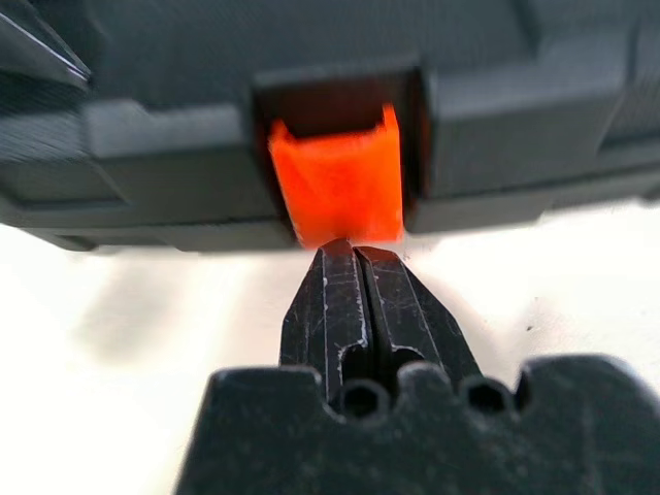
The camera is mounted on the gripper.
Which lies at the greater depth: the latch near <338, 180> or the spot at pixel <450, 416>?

The latch near <338, 180> is further.

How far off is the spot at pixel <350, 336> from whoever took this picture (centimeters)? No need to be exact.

I'd estimate 7 cm.

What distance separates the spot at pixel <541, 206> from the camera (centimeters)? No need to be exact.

The depth is 10 cm.

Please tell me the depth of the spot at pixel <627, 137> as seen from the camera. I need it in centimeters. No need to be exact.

The depth is 8 cm.

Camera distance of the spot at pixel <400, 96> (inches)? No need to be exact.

Looks like 3 in.

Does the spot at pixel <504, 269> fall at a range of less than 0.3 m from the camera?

yes

